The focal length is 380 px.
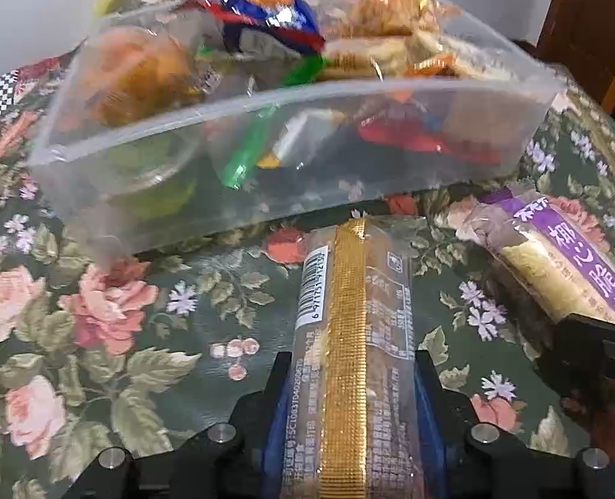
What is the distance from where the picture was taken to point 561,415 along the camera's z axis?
115 millimetres

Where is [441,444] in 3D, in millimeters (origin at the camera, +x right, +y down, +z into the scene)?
(28, 42, 70)

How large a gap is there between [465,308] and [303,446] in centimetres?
10.0

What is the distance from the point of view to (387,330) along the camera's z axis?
4.06 inches

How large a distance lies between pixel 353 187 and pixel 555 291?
0.10m

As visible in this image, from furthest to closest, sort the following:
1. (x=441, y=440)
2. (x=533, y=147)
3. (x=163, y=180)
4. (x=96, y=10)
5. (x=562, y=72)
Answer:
1. (x=96, y=10)
2. (x=562, y=72)
3. (x=533, y=147)
4. (x=163, y=180)
5. (x=441, y=440)

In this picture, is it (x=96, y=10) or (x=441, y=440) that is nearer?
(x=441, y=440)

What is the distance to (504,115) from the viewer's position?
0.535 feet

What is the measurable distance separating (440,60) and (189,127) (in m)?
0.13

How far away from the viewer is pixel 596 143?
9.29 inches

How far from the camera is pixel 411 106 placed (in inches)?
5.66

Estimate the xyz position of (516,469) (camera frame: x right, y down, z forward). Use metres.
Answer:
(0.040, 0.044, 0.056)

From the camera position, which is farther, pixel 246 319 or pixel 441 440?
pixel 246 319

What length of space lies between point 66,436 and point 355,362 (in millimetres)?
122

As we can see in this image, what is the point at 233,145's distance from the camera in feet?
0.45

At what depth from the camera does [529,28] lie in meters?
1.71

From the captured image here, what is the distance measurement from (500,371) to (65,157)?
183 mm

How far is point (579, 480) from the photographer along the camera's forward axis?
0.05 meters

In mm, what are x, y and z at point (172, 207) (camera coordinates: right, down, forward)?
(-58, -18, 153)

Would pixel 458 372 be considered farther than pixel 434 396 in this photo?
Yes

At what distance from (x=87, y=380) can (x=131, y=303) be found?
0.04 meters

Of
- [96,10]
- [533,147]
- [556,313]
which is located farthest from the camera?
[96,10]

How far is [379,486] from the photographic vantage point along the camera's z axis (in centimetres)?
7.1
